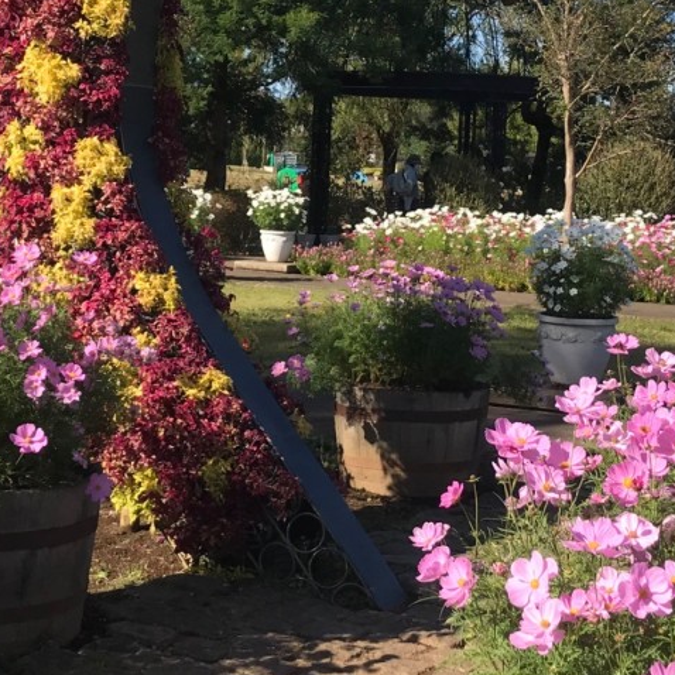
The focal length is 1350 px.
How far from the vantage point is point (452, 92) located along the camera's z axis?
22.0m

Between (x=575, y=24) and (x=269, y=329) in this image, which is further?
(x=575, y=24)

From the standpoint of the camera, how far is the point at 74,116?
5.07 m

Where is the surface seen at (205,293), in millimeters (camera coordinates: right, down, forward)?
(-516, -175, 5272)

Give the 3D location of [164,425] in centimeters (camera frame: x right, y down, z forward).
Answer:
(-63, 32, 497)

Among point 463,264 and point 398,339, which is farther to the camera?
point 463,264

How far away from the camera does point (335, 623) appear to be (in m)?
4.50

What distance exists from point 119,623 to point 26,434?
0.97 m

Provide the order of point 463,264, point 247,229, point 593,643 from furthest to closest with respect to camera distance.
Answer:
point 247,229
point 463,264
point 593,643

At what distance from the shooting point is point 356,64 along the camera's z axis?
2308 cm

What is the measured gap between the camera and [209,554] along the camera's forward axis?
5023 mm

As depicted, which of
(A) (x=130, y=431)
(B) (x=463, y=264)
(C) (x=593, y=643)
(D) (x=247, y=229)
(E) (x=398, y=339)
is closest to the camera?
(C) (x=593, y=643)

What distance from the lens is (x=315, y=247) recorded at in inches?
767

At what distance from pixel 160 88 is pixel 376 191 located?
21.8 m

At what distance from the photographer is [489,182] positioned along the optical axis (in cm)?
2327

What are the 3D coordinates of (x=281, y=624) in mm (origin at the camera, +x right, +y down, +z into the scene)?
(-181, 920, 4475)

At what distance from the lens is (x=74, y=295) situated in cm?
506

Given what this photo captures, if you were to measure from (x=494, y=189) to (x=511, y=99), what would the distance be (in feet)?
5.21

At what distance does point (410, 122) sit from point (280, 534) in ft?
91.9

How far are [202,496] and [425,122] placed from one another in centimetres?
2815

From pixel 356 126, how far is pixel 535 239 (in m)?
24.4

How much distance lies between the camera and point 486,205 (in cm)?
2256

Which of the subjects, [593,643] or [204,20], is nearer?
[593,643]
